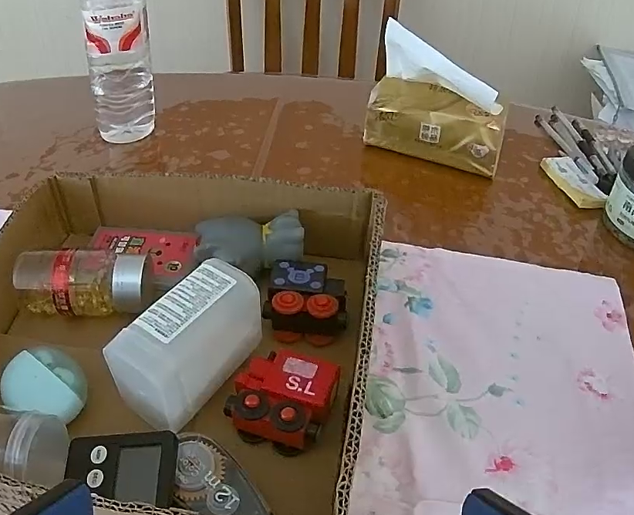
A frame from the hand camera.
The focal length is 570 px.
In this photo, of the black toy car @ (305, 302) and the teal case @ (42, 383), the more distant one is the black toy car.
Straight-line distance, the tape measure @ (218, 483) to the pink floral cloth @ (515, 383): 8.1 in.
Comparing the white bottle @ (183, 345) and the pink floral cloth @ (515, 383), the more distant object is the pink floral cloth.
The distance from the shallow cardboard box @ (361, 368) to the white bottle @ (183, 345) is 3.4 in.
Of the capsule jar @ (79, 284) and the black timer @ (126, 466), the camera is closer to the black timer.
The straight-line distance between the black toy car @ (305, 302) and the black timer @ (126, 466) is 5.7 in.
